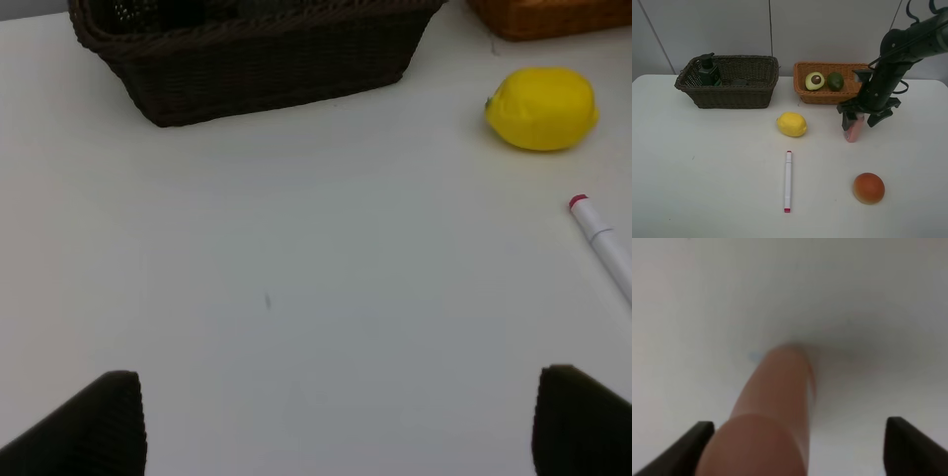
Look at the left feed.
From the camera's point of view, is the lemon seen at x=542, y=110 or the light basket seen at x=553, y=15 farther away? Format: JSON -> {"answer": "light basket"}
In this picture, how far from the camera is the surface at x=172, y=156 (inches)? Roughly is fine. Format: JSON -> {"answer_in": 19}
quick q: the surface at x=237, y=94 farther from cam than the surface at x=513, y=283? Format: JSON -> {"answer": true}
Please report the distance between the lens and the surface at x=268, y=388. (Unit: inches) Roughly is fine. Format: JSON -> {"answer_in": 14}
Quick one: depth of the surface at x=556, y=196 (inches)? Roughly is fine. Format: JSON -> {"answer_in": 18}
